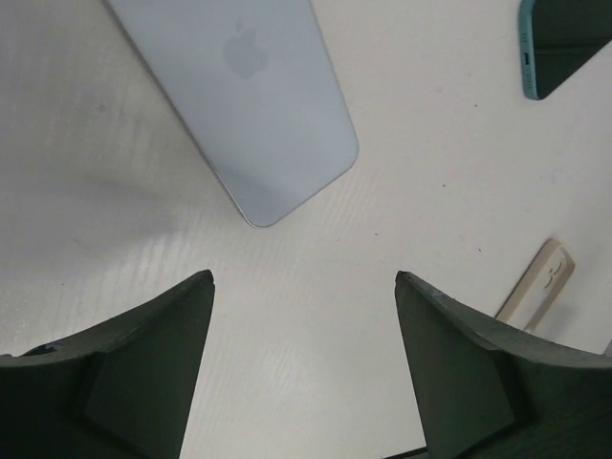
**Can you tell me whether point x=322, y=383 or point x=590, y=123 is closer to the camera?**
Point x=322, y=383

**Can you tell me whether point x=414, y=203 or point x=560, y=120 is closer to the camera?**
Point x=414, y=203

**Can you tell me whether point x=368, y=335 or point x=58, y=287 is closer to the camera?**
Point x=58, y=287

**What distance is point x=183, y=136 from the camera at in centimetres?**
14.8 centimetres

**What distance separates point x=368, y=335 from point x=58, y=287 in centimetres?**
19.0 centimetres

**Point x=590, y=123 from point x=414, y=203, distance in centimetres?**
20.0 centimetres

